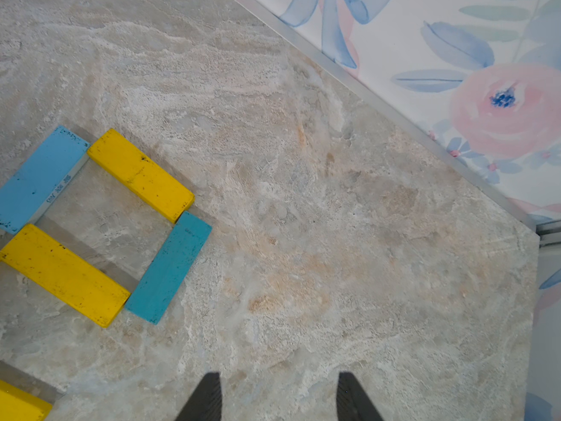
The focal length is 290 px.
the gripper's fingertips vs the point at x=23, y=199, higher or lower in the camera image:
Lower.
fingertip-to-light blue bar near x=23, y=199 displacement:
Left: 0.202 m; up: 0.005 m; forward: 0.142 m.
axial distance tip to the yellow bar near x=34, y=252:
0.120 m.
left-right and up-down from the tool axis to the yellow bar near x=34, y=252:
Left: 0.189 m; down: 0.027 m.
